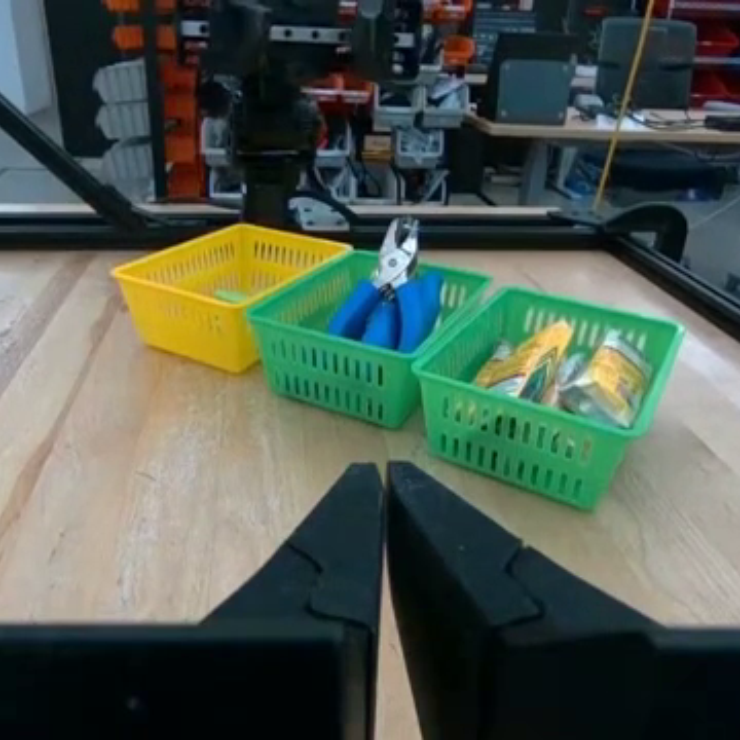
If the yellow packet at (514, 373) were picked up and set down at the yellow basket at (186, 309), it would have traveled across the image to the left.
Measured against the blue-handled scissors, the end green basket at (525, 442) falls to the right in the image.
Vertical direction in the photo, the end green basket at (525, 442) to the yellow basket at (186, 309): up.
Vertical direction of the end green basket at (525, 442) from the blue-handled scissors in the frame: down
